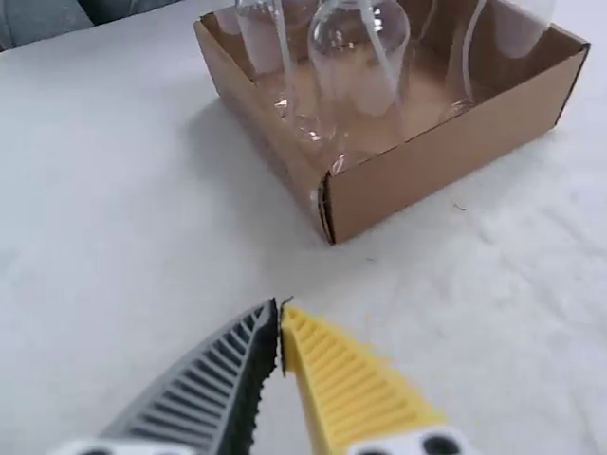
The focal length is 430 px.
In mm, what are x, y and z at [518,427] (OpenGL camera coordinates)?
(80, -75, -161)

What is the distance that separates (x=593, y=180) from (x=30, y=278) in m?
0.302

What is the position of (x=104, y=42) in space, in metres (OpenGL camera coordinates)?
(-0.173, 0.161, -0.370)

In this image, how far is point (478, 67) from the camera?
0.890 feet

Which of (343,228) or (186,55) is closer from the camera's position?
(343,228)

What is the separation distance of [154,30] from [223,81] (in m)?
0.152

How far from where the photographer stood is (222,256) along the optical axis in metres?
0.223

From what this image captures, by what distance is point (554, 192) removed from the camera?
8.74 inches

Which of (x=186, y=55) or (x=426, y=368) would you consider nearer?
(x=426, y=368)

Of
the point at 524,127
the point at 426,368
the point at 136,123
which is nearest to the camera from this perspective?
the point at 426,368

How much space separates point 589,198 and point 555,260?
45mm

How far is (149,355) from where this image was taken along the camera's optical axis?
195mm

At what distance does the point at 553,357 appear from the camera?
17.4cm

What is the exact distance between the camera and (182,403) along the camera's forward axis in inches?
3.46

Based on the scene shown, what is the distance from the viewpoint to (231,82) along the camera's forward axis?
0.248 meters

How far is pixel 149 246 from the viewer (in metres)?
0.233

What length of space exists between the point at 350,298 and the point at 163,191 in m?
0.131

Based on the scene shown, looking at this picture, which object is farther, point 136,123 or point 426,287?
point 136,123

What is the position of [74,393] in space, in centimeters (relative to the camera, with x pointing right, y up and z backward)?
(-10.2, -7.3, -18.9)

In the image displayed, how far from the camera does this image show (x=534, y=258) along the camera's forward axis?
0.661ft

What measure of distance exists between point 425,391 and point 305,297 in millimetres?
66

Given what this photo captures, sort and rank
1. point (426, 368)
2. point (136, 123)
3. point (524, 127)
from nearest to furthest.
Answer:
point (426, 368) → point (524, 127) → point (136, 123)

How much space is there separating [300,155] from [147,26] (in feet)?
0.899
